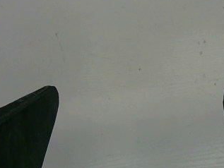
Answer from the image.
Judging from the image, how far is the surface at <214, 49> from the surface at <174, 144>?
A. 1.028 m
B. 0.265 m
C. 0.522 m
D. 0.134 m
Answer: D
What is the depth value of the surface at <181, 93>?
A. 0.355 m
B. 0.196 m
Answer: A
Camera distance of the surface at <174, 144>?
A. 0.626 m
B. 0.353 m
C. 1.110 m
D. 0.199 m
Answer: B
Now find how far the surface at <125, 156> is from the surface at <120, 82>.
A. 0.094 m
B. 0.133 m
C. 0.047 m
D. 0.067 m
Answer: A
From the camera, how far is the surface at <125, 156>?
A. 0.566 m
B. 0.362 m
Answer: B
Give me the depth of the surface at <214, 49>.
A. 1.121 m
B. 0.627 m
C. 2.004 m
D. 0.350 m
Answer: D
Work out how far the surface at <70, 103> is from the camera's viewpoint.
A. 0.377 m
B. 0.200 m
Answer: A
